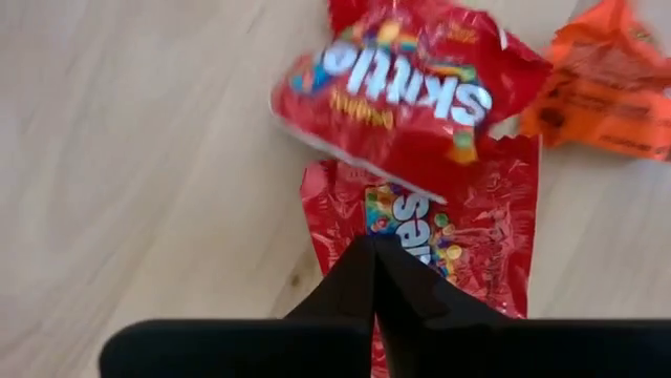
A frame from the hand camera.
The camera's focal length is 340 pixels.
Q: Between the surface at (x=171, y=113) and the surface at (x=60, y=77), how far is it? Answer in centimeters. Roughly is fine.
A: about 3cm
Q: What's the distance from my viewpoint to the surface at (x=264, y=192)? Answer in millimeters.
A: about 105mm
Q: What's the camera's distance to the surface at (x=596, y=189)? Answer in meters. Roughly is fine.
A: about 0.11m
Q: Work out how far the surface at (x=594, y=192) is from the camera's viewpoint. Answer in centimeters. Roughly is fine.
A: about 11cm
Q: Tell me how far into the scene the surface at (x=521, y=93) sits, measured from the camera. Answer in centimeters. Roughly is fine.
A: about 10cm
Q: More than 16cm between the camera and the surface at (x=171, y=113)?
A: no
